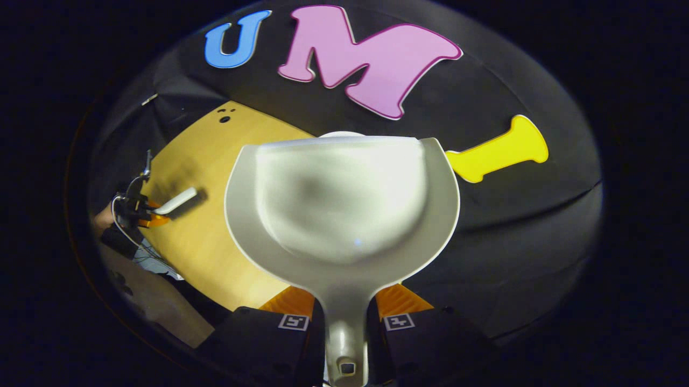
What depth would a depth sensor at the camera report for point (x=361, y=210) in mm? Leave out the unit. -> 164
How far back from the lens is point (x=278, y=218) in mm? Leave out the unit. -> 162
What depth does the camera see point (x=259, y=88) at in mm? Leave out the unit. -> 432
